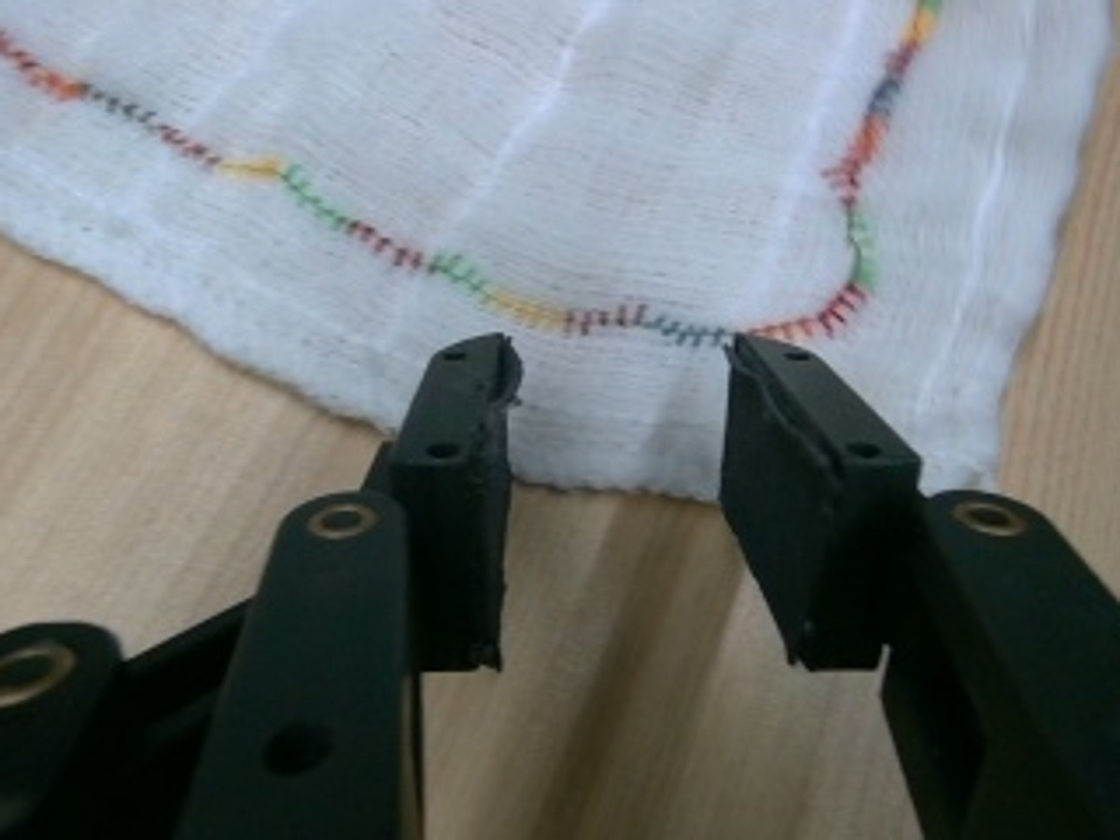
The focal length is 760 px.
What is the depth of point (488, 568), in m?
0.073
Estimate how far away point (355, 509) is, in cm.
7.0
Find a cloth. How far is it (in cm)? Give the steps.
Pixel: (362, 180)
Opposite edges: (26, 248), (1055, 248)
Apparent size = 1055 - 26 = 1029 px
Real size ~ 17.1 cm
Distance from the camera = focal length * real size / apparent size = 760 * 17.1 / 1029 = 12.6 cm
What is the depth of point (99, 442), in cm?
11.0
